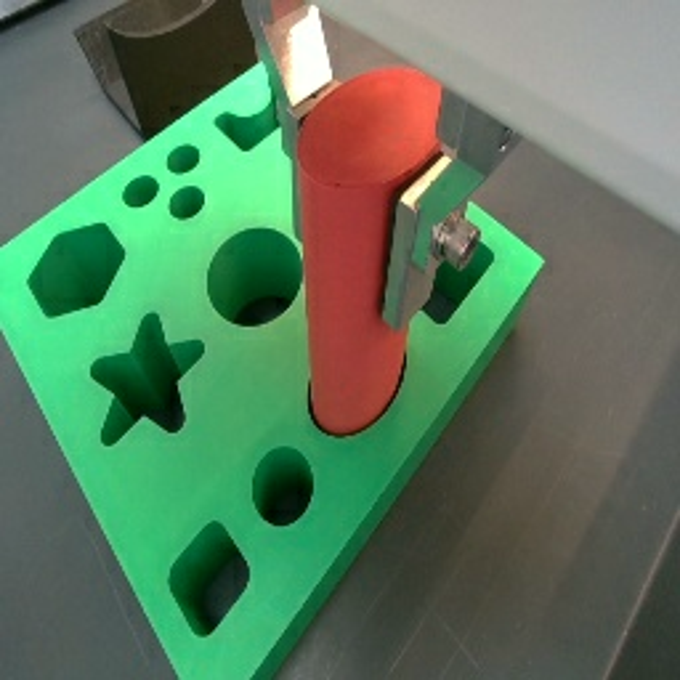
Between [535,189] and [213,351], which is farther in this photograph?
[535,189]

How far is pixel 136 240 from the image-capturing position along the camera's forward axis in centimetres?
23.7

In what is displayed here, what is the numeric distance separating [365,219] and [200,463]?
114 mm

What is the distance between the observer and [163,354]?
0.233 metres

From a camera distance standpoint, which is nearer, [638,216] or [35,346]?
[35,346]

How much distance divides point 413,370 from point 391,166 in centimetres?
9.9

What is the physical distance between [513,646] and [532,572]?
0.095ft

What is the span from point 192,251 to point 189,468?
97 mm

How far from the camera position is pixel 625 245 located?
0.294 metres

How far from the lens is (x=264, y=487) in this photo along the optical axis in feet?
0.637

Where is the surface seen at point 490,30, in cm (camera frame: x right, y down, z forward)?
(2.5, -3.7, 6.5)

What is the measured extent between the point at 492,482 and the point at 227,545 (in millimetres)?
141

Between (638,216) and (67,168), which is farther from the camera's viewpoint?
(67,168)

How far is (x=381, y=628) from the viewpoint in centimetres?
19.8

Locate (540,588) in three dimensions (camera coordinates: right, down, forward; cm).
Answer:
(10.3, 9.1, 20.4)

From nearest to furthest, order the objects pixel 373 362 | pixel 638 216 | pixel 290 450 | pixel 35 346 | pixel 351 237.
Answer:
pixel 351 237, pixel 373 362, pixel 290 450, pixel 35 346, pixel 638 216

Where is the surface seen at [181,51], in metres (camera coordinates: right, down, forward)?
(-0.124, -0.181, 0.341)

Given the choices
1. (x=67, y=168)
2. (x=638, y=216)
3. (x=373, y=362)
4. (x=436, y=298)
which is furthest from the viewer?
(x=67, y=168)

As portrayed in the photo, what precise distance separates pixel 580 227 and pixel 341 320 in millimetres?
246

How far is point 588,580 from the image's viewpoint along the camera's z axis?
204 mm

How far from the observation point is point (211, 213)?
24.4 centimetres

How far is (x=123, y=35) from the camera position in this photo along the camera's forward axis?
1.011ft

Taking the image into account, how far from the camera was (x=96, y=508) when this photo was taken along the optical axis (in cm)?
17.4
